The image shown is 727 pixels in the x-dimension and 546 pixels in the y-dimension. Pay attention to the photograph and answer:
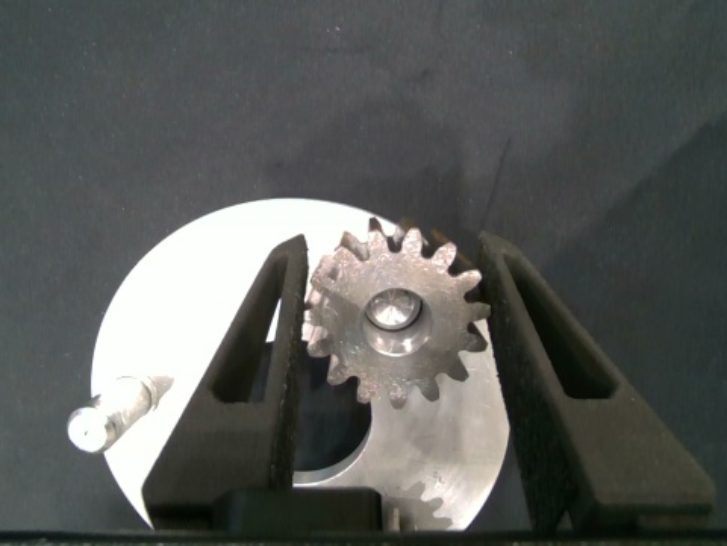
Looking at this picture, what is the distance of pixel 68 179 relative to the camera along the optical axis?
155 millimetres

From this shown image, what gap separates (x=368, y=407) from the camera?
0.163m

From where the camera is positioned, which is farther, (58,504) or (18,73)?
(58,504)

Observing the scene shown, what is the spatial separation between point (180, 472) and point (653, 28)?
161 mm

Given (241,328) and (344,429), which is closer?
(241,328)

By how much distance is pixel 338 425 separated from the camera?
0.541 ft

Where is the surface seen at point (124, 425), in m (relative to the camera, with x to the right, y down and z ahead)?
(-0.072, 0.046, 0.144)

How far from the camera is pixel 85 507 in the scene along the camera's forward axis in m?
0.177

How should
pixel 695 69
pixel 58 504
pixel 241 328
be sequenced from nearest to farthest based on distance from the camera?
pixel 241 328 → pixel 695 69 → pixel 58 504

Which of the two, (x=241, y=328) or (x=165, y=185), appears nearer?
(x=241, y=328)

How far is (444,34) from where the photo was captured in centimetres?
14.3

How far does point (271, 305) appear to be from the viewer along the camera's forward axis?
3.87 inches

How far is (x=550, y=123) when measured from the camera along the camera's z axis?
0.478 feet

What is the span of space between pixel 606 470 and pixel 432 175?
10.1 cm

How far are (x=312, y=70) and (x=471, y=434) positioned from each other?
123 mm

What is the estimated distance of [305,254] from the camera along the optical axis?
11.2 centimetres

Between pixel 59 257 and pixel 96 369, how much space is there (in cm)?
4.0

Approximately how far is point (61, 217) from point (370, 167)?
10.3 cm

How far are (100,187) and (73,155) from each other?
13 millimetres

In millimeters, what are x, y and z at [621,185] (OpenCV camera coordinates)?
(76, -26, 148)

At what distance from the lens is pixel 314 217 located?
0.485 feet

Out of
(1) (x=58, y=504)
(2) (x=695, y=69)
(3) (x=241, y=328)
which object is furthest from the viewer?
(1) (x=58, y=504)

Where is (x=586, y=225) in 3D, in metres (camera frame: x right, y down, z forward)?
(0.067, -0.014, 0.150)
